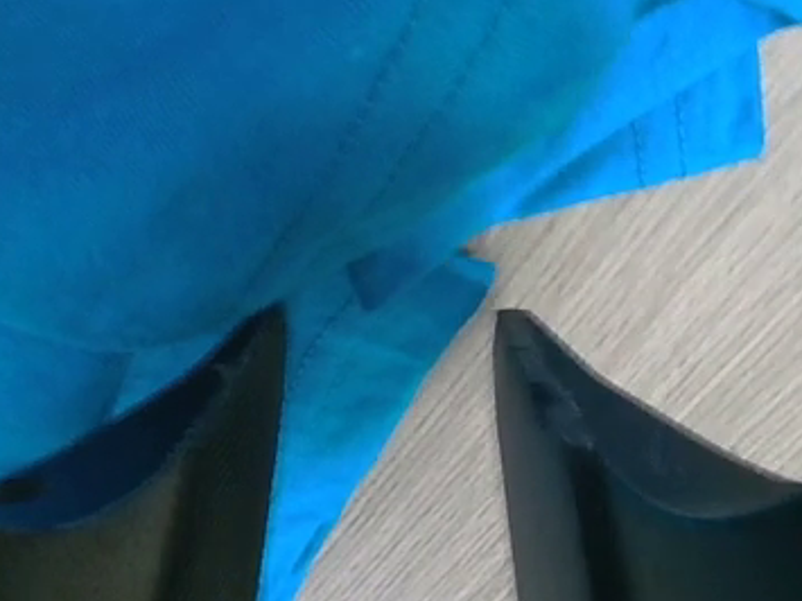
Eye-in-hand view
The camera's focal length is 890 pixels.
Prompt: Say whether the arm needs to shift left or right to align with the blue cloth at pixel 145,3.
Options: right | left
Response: left

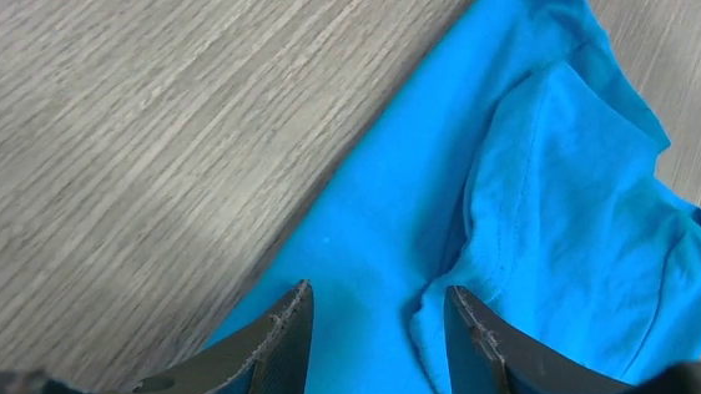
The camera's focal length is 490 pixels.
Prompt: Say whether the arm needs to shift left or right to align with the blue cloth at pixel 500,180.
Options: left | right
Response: right

